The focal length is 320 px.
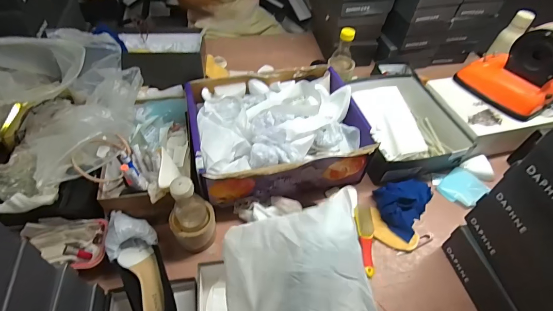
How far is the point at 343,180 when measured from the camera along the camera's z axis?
0.776 m

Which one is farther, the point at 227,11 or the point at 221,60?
the point at 227,11

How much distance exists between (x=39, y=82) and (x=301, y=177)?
0.616 metres

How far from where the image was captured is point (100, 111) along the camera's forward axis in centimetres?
65.8

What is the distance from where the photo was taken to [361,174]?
78.3cm

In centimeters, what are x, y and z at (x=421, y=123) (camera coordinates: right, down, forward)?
(43.3, -9.7, 96.3)

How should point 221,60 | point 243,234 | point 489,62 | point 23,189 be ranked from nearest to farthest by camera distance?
point 243,234, point 23,189, point 489,62, point 221,60

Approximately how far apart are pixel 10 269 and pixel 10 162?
390mm

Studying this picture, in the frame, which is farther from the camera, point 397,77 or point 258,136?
point 397,77

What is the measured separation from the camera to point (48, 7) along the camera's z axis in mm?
852

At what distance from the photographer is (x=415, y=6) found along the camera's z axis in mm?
940

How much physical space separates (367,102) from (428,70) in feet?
1.175

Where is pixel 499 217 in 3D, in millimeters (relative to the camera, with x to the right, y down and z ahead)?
(394, 110, 577)

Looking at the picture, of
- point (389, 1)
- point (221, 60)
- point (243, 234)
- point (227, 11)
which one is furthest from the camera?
point (227, 11)

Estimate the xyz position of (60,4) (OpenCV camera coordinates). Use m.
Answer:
(-0.633, -0.440, 0.909)

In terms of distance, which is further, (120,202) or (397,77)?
(397,77)

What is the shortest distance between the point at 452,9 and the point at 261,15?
758 millimetres

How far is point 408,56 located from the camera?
1065mm

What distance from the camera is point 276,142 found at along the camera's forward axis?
0.705 meters

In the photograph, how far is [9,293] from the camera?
0.352 metres

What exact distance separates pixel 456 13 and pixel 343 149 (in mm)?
616

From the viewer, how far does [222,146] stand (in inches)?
26.95

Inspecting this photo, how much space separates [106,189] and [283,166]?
15.27 inches
